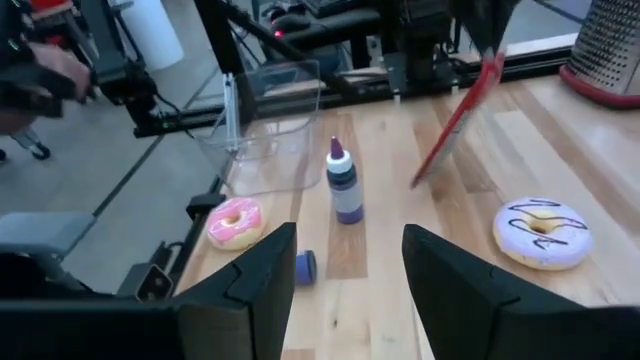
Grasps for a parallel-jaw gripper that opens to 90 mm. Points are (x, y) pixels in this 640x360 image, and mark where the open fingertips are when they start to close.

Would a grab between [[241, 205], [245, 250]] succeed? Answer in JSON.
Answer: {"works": false, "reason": "blocked"}

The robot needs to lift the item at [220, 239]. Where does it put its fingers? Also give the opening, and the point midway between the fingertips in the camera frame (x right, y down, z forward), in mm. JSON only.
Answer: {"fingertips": [[209, 248], [270, 215]], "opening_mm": 90, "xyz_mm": [-106, 66, 436]}

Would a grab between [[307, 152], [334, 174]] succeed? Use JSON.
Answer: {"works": false, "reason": "slips"}

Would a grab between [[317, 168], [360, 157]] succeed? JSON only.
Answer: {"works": true}

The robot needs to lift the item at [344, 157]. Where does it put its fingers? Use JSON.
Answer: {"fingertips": [[314, 173], [363, 153]]}

